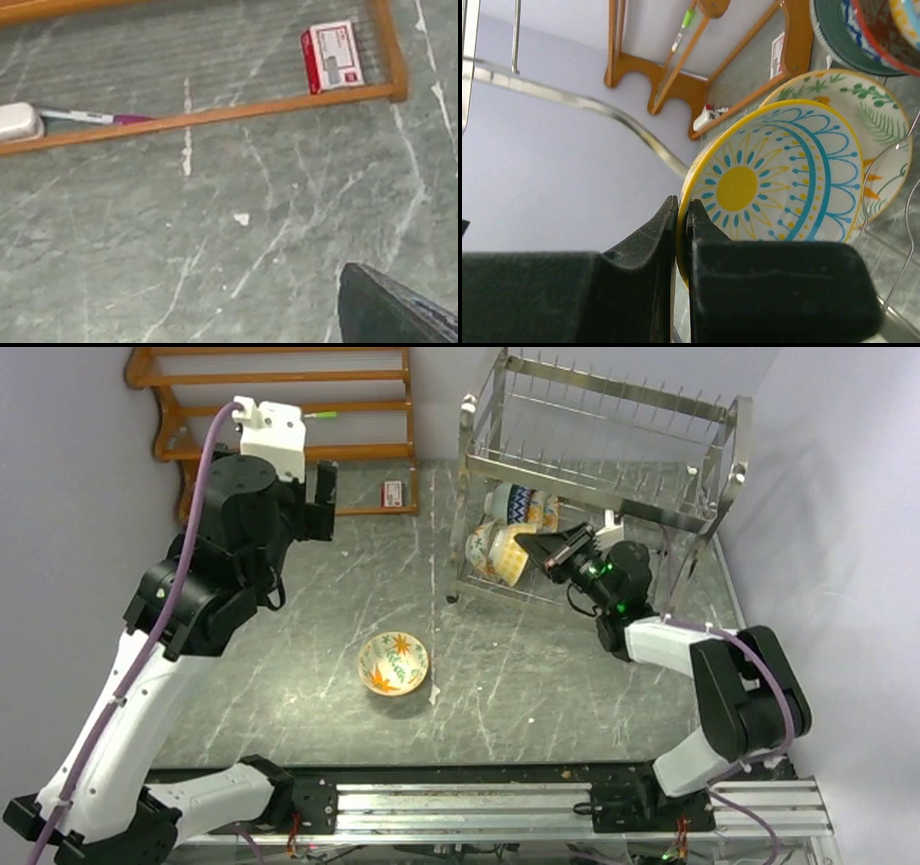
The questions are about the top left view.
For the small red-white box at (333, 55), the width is 1.8 in.
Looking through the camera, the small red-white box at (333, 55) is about 24.9 in away.
